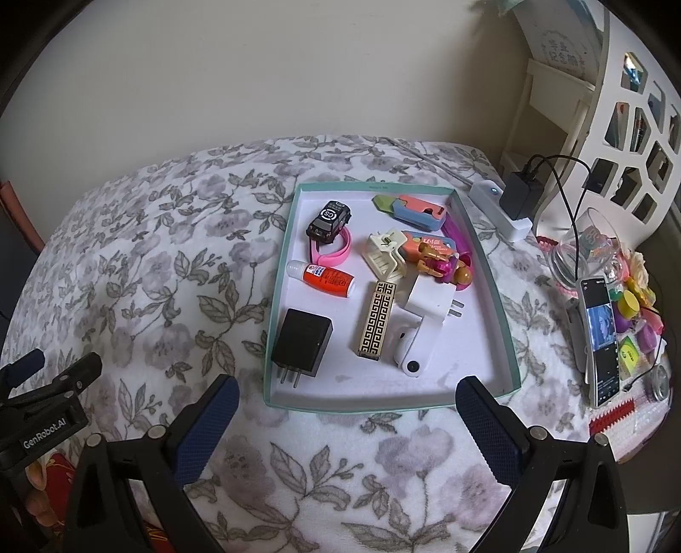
The spot at pixel column 344, row 491 has a depth from the camera of 17.7 centimetres.
For the spot at pixel column 220, row 486 versus the spot at pixel column 488, row 219, closer to the camera is the spot at pixel column 220, row 486.
The estimated depth of the spot at pixel column 439, row 376 from the camera is 22.9 centimetres.
By my estimate, the spot at pixel column 283, row 232 is 33.0 centimetres from the camera.
The depth of the spot at pixel column 335, row 101 is 44.2 centimetres.
The spot at pixel column 200, row 175 appears at a camera distance of 43.1 centimetres.
In the real scene, the spot at pixel column 488, row 219 and the spot at pixel column 220, row 486 are separated by 48.1 centimetres, point to point.
The estimated distance from the spot at pixel column 344, row 491 to the spot at pixel column 283, row 232 is 30.4 centimetres.
